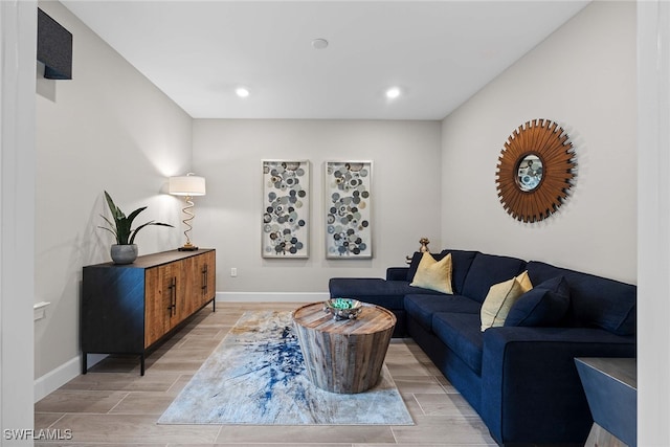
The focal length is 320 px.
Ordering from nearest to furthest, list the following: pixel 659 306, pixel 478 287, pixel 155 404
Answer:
pixel 659 306 → pixel 155 404 → pixel 478 287

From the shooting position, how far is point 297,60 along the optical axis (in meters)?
2.97

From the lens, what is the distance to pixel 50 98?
7.19 ft

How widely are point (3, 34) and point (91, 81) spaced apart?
2.62 metres

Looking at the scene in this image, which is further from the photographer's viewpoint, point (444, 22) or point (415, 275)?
point (415, 275)

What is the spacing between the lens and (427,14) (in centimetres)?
232

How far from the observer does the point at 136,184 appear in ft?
10.6

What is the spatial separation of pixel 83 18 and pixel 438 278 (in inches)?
149

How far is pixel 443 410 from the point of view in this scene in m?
2.04

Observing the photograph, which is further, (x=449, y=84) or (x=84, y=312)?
(x=449, y=84)

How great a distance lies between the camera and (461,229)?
162 inches

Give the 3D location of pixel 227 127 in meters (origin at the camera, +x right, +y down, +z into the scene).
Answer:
(-1.55, -1.40, 4.66)

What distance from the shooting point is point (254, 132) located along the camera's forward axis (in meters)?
4.66

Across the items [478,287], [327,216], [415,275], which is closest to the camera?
[478,287]

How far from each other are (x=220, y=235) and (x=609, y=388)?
14.3ft

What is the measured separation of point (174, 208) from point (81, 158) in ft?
5.55

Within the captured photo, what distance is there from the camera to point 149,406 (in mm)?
2053

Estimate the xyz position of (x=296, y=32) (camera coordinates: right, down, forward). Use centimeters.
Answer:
(-30, -151, 255)

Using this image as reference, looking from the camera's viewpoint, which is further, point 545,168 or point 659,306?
point 545,168

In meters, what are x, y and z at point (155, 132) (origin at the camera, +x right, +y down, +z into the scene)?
(-2.02, -1.03, 3.62)

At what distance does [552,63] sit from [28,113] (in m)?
3.17

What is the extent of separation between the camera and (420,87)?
356 cm

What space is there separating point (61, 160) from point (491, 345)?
3049 mm
